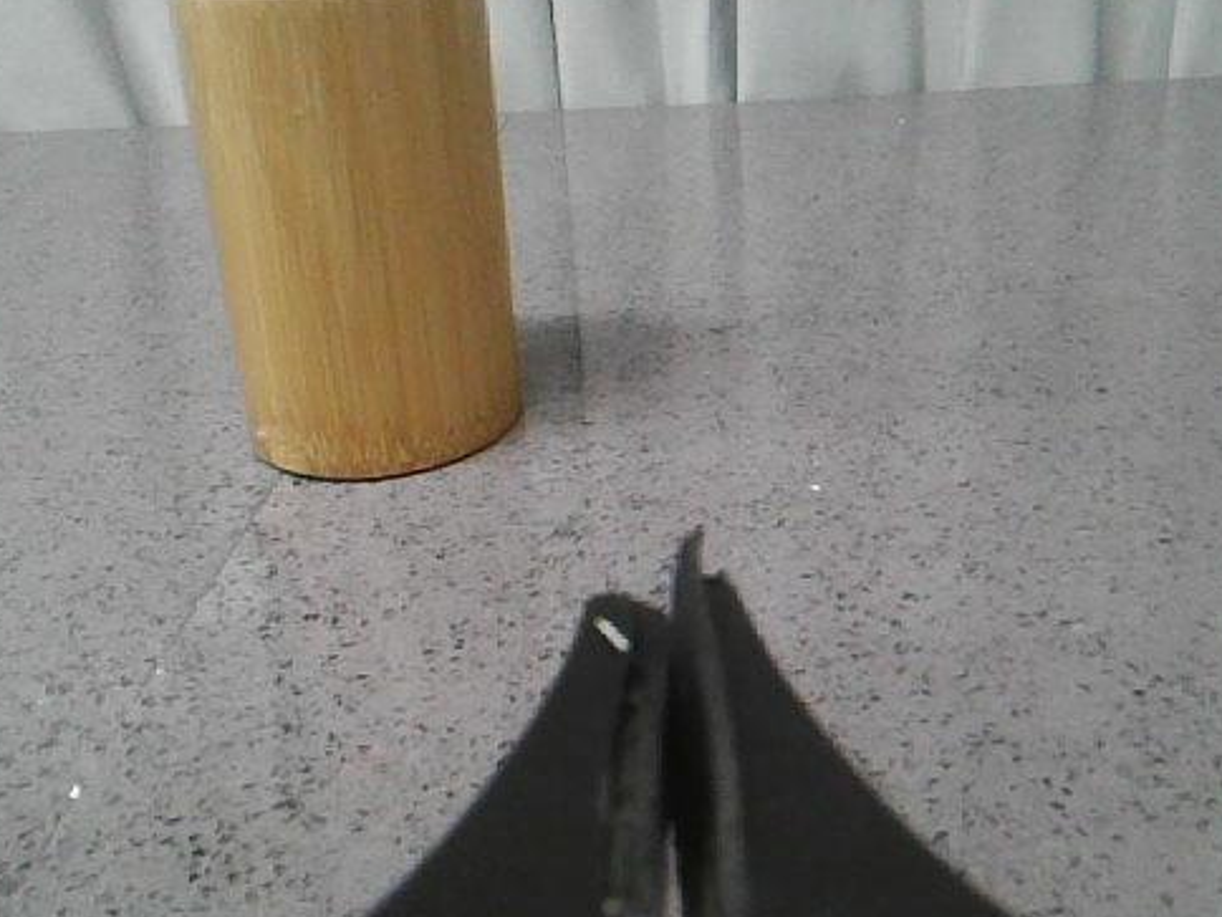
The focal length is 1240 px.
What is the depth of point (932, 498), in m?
0.318
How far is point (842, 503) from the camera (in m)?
0.318
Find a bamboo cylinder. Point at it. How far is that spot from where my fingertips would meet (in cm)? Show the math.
Where the fingertips would meet: at (673, 683), depth: about 11.7 cm
Bamboo cylinder: at (342, 107), depth: about 30.5 cm
Forward = object depth - fingertip depth = 30.5 - 11.7 = 18.8 cm
Right of the fingertips: about -7.6 cm
Down from the fingertips: about -8.9 cm
Distance = sqrt(forward^2 + right^2 + down^2) = sqrt(18.8^2 + (-7.6)^2 + (-8.9)^2) = 22.1 cm
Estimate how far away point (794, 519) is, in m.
0.313
